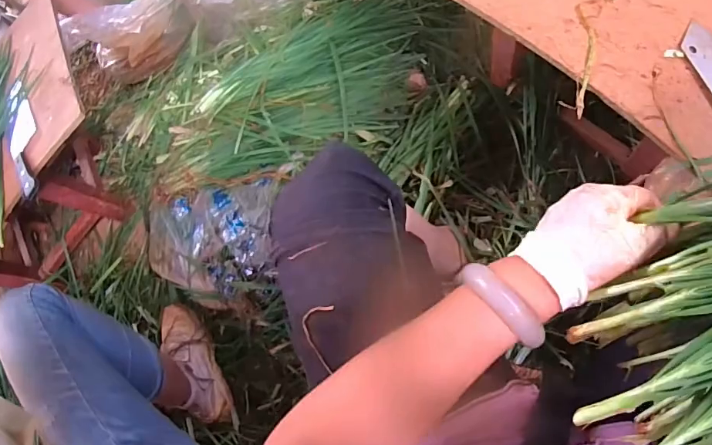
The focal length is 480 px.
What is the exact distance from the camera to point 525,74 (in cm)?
75.0

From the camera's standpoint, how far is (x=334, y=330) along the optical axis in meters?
0.43

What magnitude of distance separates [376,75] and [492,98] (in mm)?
208

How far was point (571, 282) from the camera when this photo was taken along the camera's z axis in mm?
289

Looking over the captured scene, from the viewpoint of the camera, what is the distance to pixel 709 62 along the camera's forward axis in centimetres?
41.0

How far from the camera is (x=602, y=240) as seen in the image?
280 millimetres

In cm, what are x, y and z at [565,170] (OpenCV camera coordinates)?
(36.5, -9.5, 77.4)

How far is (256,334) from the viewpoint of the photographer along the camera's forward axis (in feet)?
2.83

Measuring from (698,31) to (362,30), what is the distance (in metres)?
0.55

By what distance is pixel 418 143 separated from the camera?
782 millimetres

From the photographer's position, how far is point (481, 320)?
0.30m

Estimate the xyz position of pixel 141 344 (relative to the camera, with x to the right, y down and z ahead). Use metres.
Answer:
(-0.362, 0.190, 0.707)

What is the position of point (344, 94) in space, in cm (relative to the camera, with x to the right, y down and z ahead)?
(-2.5, -21.9, 79.8)

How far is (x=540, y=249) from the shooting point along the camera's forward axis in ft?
1.00
